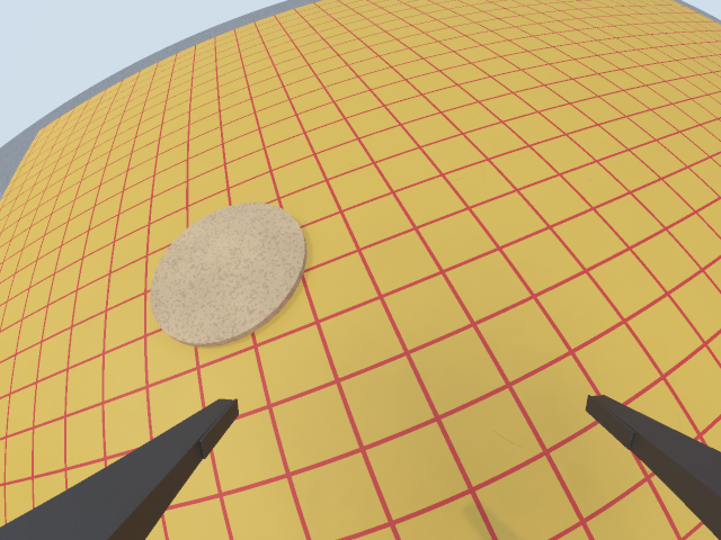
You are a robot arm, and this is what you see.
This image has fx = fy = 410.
Q1. How far left or right, up or down, and forward or back must the fingertips move to reach the coaster @ x=228, y=275? In inches, please.
A1. left by 3.8 inches, up by 0.9 inches, forward by 4.7 inches

Q2. Are you pointing at the spot at pixel x=300, y=407 closely enough that the miss is under 1 inch?
A2. no

Q3. lateral delta fingertips to the spot at pixel x=30, y=387
In inches, please.
A3. left by 9.6 inches

Q4. Which vertical way does the arm shift, in its camera's picture, to aim straight at the spot at pixel x=30, y=387?
A4. down

Q5. What is the remaining forward travel for the fingers to reach the spot at pixel x=30, y=387? In inches, please.
A5. approx. 3.5 inches

Q6. How far is the spot at pixel x=300, y=407 in front of your fingers, counting only the direction they point? In inches, please.
A6. approx. 2.6 inches

